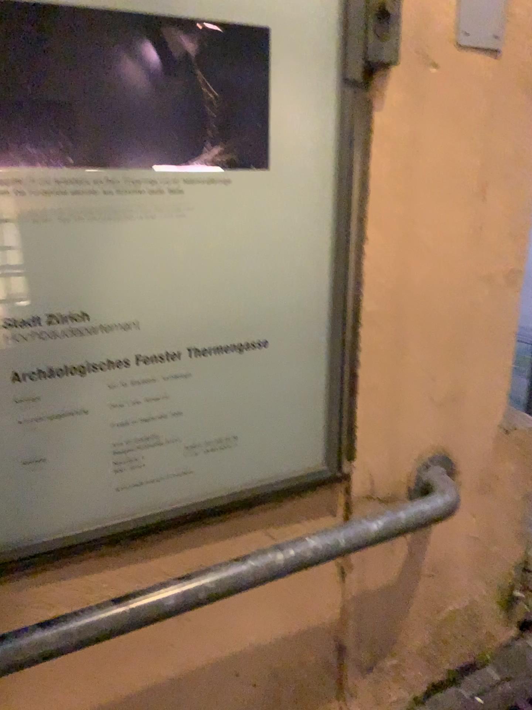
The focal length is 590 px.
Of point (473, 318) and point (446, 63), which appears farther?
point (473, 318)

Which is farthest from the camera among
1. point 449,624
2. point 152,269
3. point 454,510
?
point 449,624

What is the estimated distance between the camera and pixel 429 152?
81 cm

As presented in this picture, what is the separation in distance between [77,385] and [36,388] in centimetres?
4

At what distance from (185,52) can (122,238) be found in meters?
0.37

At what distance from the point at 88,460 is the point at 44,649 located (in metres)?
0.21

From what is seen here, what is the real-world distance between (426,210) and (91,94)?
1.62 ft

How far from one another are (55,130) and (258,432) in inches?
19.6

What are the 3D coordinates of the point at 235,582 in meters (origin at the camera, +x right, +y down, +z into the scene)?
(-0.04, 0.30, 0.75)

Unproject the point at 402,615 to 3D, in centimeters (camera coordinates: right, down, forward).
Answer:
(24, 48, 106)

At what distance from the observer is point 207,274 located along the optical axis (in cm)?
71

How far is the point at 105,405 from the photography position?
700mm

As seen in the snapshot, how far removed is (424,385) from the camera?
93 cm

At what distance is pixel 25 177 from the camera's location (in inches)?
23.8

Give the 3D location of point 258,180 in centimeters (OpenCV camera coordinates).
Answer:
(-1, -20, 71)

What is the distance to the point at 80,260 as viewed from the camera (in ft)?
2.12

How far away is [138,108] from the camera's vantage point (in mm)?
848

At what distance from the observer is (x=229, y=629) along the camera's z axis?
889mm

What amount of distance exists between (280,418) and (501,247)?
0.45 metres

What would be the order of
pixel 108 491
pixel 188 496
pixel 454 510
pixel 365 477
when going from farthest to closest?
pixel 454 510 → pixel 365 477 → pixel 188 496 → pixel 108 491

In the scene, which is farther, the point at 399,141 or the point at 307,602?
the point at 307,602

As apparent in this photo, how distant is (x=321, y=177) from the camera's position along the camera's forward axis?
747 mm

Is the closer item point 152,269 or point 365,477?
point 152,269
